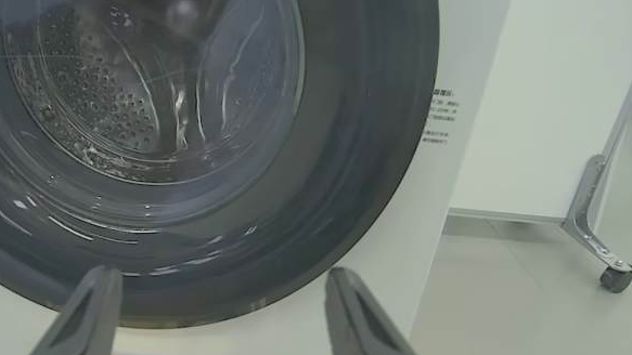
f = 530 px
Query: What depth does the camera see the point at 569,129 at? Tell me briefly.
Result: About 1216 mm from the camera.
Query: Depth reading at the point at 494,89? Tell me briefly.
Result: The point at 494,89 sits about 1150 mm away.
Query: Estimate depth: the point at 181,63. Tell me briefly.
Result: I'd say 477 mm.
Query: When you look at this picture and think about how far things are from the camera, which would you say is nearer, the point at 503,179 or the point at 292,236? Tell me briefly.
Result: The point at 292,236.
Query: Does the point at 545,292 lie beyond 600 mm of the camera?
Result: Yes.
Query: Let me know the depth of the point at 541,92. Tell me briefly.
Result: 1171 mm, roughly.
